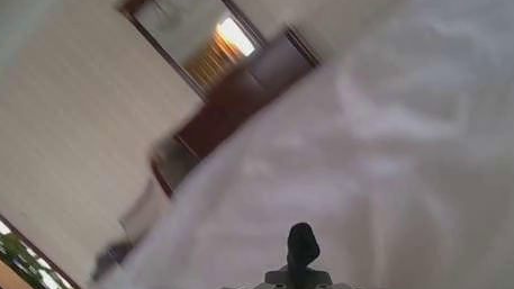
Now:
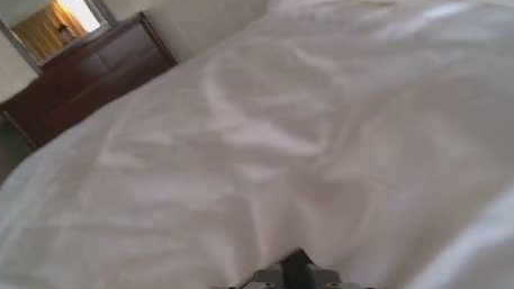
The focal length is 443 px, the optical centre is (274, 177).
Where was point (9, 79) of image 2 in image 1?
[181, 107]
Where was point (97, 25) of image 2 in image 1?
[252, 47]
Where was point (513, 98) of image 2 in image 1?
out of view
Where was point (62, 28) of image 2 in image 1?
[223, 56]
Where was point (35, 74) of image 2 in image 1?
[201, 100]
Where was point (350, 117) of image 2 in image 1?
[496, 83]
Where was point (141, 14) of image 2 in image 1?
[287, 28]
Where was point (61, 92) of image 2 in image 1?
[222, 113]
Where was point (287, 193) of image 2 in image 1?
[413, 187]
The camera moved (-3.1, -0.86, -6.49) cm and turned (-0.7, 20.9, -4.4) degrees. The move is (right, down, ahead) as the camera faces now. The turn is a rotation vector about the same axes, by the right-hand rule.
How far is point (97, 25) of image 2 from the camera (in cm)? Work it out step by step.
Match in image 1: (252, 47)
Lens distortion: small
Corrected for the turn = (252, 47) rotated by (0.7, -20.9, 4.4) degrees = (91, 21)
Parallax in x = 91 - 97 = -6 px, too small to triangulate
Estimated depth ≈ 317.1 cm
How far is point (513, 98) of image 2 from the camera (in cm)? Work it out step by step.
Match in image 1: out of view, so can't triangulate
Estimated depth ≈ 31.5 cm
